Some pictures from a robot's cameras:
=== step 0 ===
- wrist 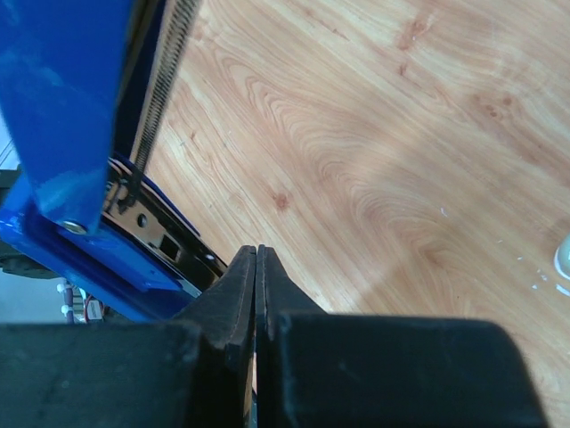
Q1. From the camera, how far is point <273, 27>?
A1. 37.2cm

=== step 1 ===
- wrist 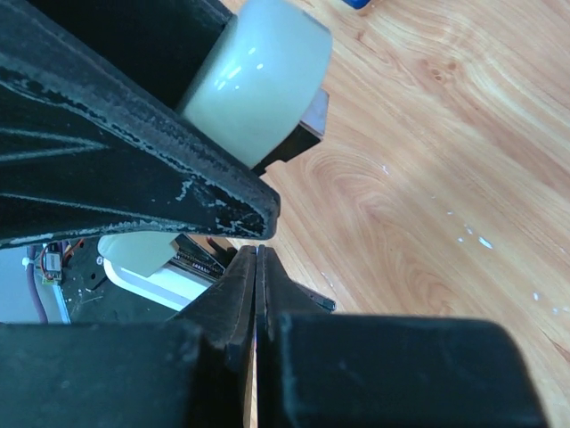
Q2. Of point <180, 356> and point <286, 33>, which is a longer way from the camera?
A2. point <286, 33>

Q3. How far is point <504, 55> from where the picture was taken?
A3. 26.3cm

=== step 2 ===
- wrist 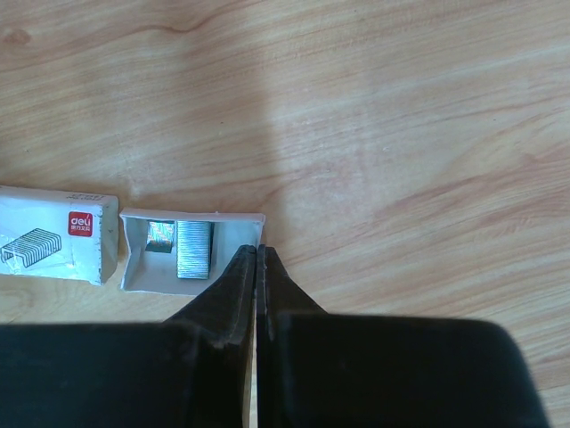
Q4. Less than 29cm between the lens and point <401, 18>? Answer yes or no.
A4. yes

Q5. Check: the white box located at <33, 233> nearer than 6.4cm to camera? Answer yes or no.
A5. no

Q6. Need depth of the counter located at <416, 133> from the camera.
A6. 14.9cm

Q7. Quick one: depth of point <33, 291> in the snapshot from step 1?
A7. 39.0cm

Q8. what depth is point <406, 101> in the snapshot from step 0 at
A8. 29.9cm

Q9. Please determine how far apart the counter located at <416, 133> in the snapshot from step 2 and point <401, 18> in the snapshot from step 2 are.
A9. 4.1cm

